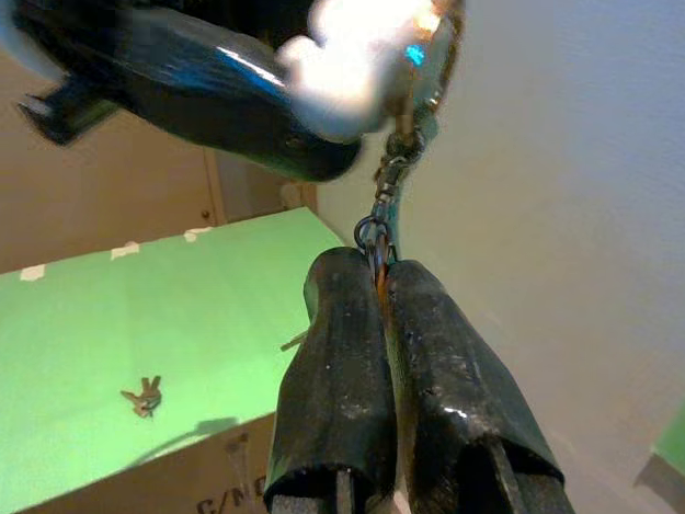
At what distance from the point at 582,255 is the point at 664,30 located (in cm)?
16.6

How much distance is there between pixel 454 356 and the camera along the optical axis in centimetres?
6.2

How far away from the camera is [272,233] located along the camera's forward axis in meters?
0.84

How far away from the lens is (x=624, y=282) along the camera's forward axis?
333 millimetres

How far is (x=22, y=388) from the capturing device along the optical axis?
52.9 centimetres

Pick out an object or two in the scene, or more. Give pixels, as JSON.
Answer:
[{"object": "short chain", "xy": [388, 191]}]

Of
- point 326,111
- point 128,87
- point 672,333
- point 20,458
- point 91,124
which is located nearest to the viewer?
point 326,111

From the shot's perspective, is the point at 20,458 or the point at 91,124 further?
the point at 20,458

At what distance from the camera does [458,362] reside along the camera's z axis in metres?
0.06

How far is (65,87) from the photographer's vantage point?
115 mm

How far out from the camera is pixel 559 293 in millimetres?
391

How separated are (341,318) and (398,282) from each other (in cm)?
1.9

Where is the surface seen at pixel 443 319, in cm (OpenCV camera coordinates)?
(1.6, 1.0, 6.9)

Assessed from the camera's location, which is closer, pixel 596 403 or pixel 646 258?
pixel 646 258

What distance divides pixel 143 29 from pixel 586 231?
0.36 metres

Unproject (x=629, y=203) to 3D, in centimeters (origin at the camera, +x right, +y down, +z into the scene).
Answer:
(20.8, -3.9, 31.9)

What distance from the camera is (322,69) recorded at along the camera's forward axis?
0.254ft

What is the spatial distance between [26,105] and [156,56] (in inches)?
1.98
